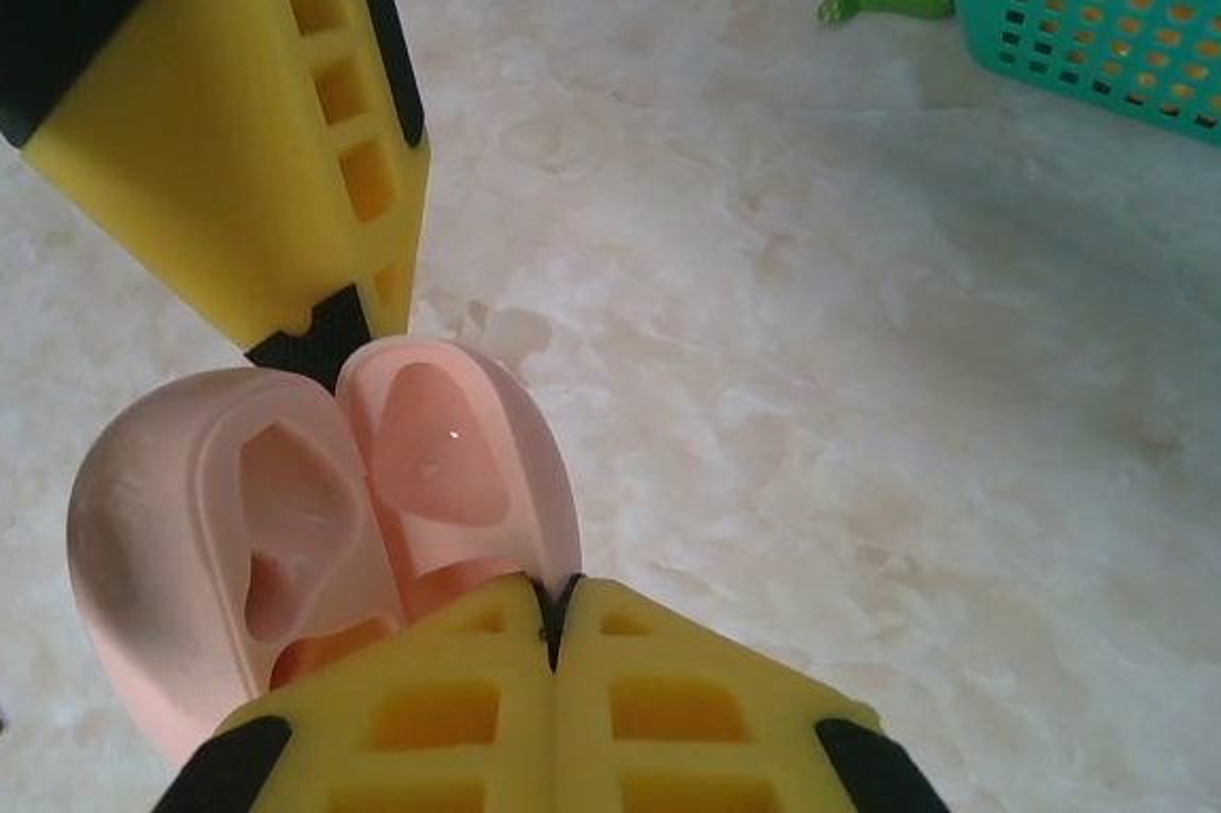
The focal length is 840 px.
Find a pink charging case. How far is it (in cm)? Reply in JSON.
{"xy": [266, 525], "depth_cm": 8.7}
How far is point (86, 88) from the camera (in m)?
0.10
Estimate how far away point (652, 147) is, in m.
0.35
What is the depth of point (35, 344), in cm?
40.0
